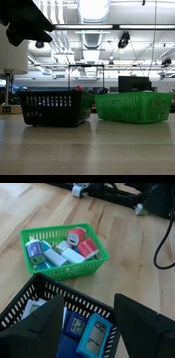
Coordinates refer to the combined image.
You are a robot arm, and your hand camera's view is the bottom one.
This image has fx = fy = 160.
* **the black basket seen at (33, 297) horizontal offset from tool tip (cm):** left by 8.2
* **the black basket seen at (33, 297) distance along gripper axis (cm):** 13.7
